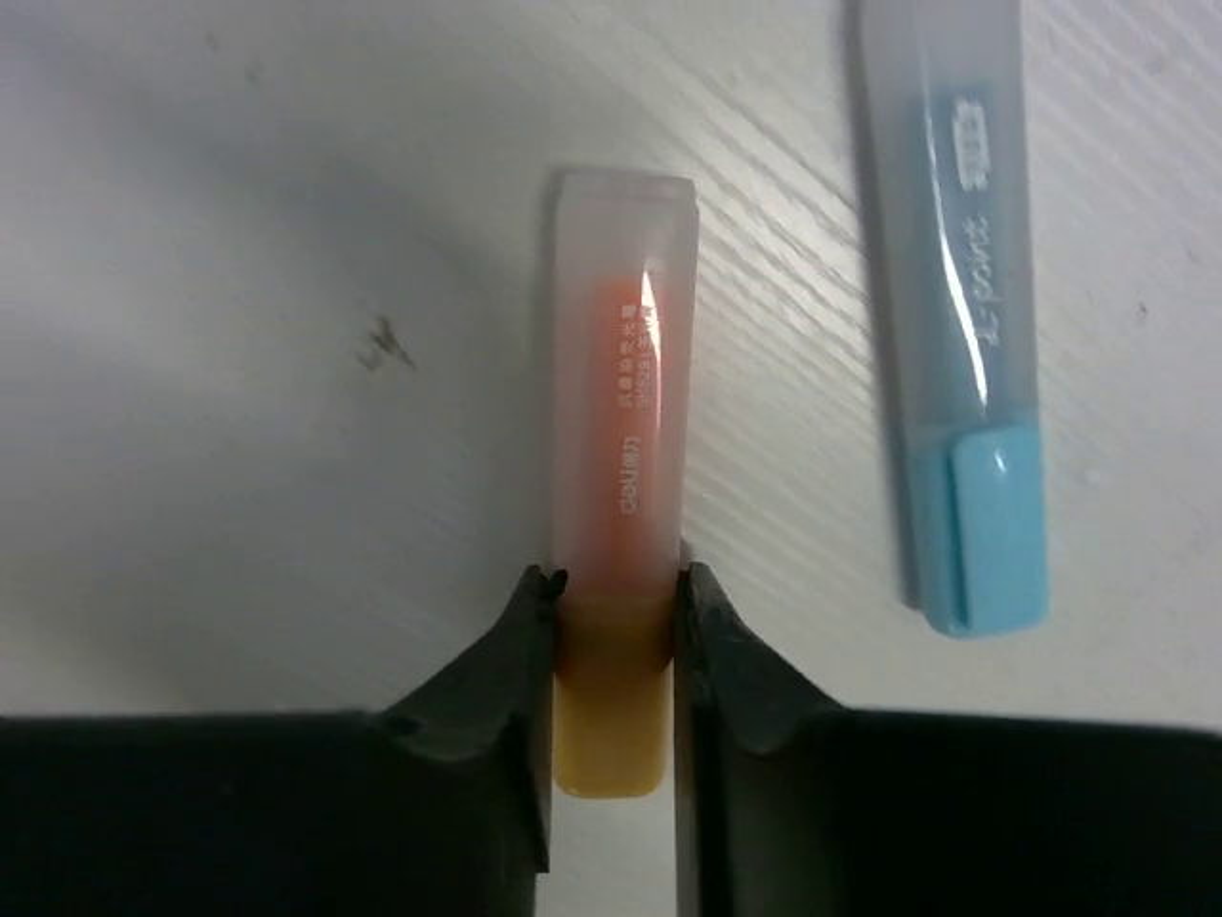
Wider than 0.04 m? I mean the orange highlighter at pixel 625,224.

no

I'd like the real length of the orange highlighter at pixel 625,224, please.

0.110 m

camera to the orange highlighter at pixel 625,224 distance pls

0.120 m

